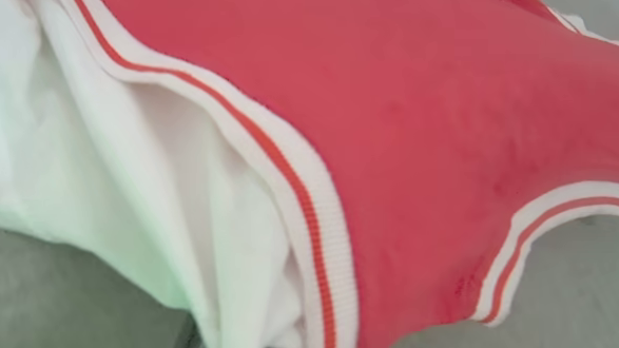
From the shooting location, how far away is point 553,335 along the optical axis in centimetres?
20.2

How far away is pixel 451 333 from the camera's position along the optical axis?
0.177m

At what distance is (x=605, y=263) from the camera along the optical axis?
0.245 m

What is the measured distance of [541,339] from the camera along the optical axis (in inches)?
7.80

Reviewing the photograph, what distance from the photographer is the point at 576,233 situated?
0.809 ft

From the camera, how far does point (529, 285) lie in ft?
0.691
